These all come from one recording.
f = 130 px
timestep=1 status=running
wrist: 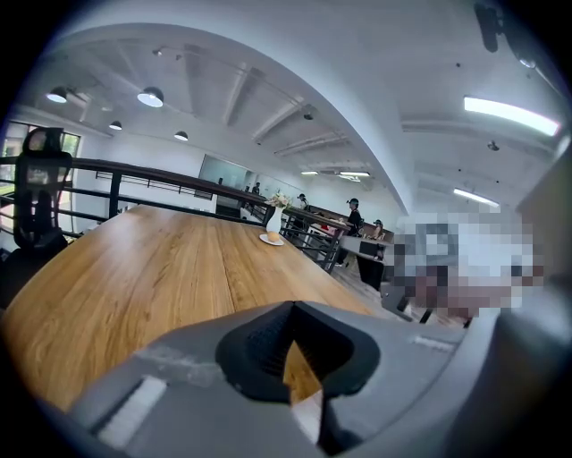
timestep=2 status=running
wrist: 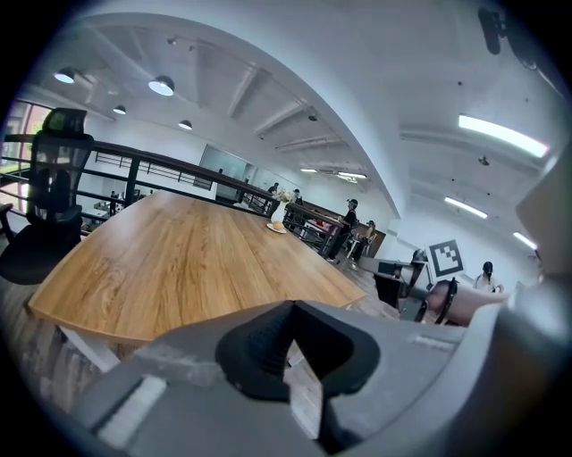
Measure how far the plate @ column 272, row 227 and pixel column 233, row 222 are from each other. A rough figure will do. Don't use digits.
one foot
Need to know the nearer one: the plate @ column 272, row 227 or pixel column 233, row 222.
pixel column 233, row 222
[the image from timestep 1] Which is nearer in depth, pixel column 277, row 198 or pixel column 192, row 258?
pixel column 192, row 258
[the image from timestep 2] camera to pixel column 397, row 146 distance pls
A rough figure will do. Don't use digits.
seven feet
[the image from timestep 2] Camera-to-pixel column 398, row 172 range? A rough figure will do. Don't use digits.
eight feet
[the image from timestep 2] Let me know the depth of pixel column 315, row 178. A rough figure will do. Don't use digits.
twenty feet
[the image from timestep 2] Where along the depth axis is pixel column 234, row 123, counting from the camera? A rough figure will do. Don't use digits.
fourteen feet
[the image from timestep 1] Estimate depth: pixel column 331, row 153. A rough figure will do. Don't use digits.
fourteen feet
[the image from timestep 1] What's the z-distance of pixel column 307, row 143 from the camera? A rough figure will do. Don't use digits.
thirteen feet
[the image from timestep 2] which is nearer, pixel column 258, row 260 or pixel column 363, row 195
pixel column 258, row 260
